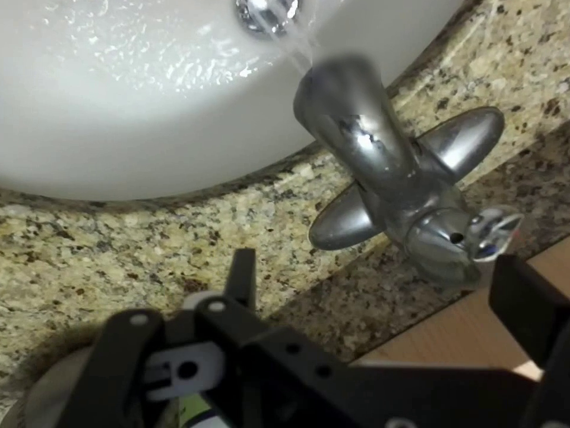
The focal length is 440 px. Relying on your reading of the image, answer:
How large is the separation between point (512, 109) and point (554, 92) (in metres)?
0.032

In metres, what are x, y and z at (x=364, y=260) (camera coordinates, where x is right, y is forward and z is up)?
(0.068, 0.368, -0.040)

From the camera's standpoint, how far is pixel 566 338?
9.5 centimetres

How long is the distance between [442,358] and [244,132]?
217mm

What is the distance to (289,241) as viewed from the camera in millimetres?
344

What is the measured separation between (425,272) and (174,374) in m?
0.194

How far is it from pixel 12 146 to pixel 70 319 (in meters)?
0.139

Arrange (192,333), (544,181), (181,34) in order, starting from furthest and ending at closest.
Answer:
(181,34) > (544,181) > (192,333)

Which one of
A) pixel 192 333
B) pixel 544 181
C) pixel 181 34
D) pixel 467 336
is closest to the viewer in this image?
pixel 192 333

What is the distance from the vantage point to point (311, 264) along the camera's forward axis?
36.7 centimetres

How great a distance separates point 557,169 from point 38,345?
16.66 inches

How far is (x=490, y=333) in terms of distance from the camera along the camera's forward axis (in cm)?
27.4

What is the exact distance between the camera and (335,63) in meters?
0.195

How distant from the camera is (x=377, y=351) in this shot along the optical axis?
12.39 inches

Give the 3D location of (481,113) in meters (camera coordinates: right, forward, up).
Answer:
(0.136, 0.297, 0.070)

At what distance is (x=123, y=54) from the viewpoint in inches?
14.04

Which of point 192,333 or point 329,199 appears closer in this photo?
point 192,333

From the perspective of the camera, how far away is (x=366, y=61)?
0.200 m

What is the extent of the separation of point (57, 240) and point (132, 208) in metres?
0.053

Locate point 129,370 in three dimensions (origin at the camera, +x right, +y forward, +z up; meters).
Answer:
(-0.032, 0.089, -0.032)

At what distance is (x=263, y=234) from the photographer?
0.333 meters

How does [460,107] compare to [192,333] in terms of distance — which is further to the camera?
[460,107]
